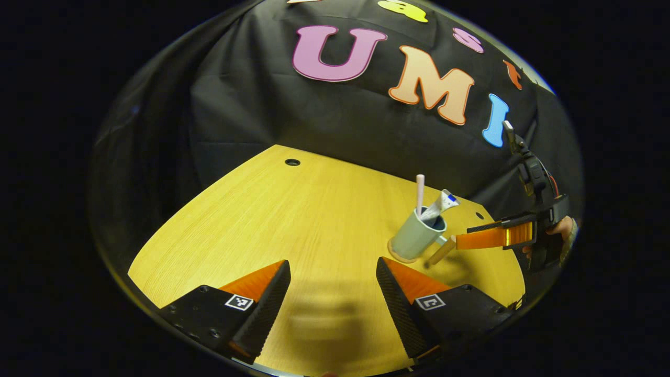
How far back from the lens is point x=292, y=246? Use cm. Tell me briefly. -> Somewhere near 26.6 cm.
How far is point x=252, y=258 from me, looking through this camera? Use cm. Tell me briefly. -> Estimated at 22.2 cm.
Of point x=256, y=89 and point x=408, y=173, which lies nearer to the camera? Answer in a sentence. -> The closer one is point x=256, y=89.
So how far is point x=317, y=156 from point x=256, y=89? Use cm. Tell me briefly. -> About 38.4 cm, straight-line.
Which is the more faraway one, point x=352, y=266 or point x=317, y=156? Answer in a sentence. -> Point x=317, y=156 is further away.
